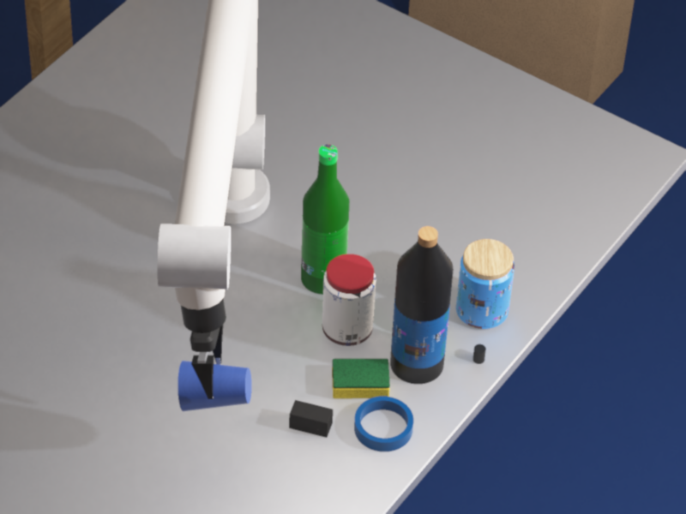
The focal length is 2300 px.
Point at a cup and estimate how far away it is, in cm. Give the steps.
Position in the image: (225, 387)
Opposite edges: (177, 385), (251, 385)
Apparent span = 251 − 177 = 74 px
Real span ≈ 11.2 cm
Depth = focal length × real span / apparent span = 2300 × 11.2 / 74 = 348.1 cm
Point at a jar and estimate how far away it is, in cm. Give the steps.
Position in the image: (348, 300)
Opposite edges: (324, 298), (374, 300)
Apparent span = √((374 − 324)² + (300 − 298)²) = 50 px
Real span ≈ 8.2 cm
Depth = focal length × real span / apparent span = 2300 × 8.2 / 50 = 377.2 cm
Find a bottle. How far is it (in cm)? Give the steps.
Position in the image: (323, 221)
Opposite edges: (303, 218), (348, 220)
Apparent span = √((348 − 303)² + (220 − 218)²) = 45 px
Real span ≈ 7.4 cm
Depth = focal length × real span / apparent span = 2300 × 7.4 / 45 = 378.2 cm
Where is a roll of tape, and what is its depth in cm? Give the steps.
Position in the image: (383, 442)
Opposite edges: (354, 421), (412, 426)
Apparent span = √((412 − 354)² + (426 − 421)²) = 58 px
Real span ≈ 9.2 cm
Depth = focal length × real span / apparent span = 2300 × 9.2 / 58 = 364.8 cm
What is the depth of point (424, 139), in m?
4.104
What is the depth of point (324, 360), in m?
3.749
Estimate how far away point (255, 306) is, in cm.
382.4
